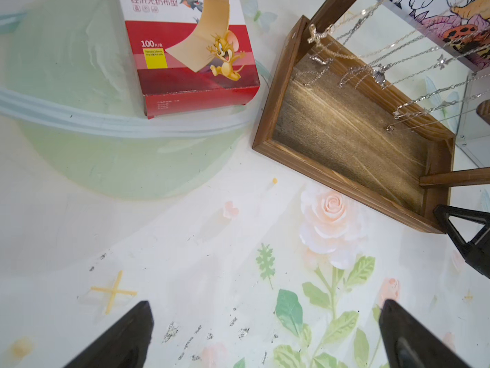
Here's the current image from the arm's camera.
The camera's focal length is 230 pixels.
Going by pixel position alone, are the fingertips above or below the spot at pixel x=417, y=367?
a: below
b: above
b: above
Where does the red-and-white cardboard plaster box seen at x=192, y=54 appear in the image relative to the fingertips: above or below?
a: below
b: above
b: above
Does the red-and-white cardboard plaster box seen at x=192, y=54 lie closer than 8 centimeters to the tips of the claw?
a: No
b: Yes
a: No
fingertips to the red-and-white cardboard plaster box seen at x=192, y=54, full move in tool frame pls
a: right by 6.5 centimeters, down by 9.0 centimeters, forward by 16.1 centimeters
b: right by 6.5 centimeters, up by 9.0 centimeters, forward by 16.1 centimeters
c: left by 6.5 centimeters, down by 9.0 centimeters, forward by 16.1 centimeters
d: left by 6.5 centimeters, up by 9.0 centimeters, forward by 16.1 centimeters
d: left by 6.5 centimeters, up by 9.0 centimeters, forward by 16.1 centimeters
